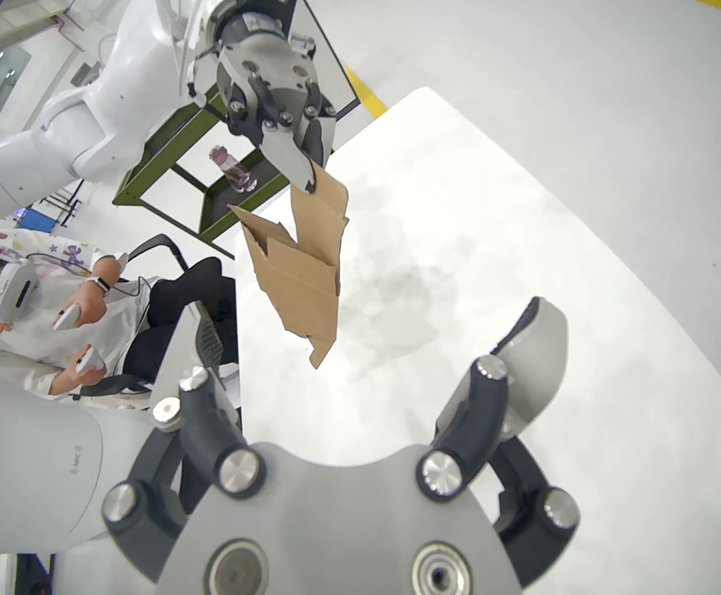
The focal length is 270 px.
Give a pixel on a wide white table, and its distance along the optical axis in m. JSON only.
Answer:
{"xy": [479, 226], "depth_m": 0.380}

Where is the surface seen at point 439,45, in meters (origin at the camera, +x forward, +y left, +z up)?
(1.647, -0.583, 1.571)

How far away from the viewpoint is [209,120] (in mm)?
778

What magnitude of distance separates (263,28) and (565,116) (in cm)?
137.2

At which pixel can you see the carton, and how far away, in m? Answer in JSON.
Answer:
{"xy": [306, 271], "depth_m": 0.243}

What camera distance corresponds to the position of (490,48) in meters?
1.406

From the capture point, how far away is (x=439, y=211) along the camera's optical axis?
42.3 centimetres

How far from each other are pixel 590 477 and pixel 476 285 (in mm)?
229

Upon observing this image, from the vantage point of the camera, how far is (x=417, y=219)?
17.34 inches

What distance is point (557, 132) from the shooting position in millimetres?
1023

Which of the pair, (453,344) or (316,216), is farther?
(453,344)

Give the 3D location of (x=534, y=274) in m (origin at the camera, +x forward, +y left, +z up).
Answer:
(0.320, -0.227, 0.014)

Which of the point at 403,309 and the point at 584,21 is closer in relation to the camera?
the point at 403,309

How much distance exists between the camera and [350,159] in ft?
1.937

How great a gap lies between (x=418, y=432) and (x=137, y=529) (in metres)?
0.326

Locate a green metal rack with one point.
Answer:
[169, 168]

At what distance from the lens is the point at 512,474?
3.00 inches

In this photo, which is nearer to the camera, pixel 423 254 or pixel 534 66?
pixel 423 254

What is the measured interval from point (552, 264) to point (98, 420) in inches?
28.43

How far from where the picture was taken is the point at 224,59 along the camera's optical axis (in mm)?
182

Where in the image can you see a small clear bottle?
(234, 168)
